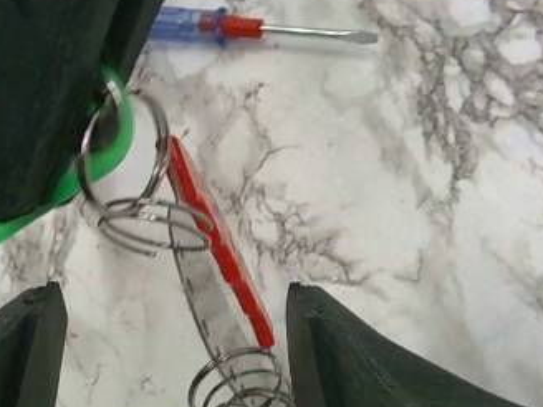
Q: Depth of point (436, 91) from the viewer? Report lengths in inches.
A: approximately 14.6 inches
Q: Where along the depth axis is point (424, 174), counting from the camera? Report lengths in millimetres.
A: approximately 343 millimetres
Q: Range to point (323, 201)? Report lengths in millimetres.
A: approximately 345 millimetres
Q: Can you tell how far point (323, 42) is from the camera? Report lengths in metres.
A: approximately 0.412 metres
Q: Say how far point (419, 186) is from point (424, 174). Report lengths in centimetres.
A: approximately 0.8 centimetres
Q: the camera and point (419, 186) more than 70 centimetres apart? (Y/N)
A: N
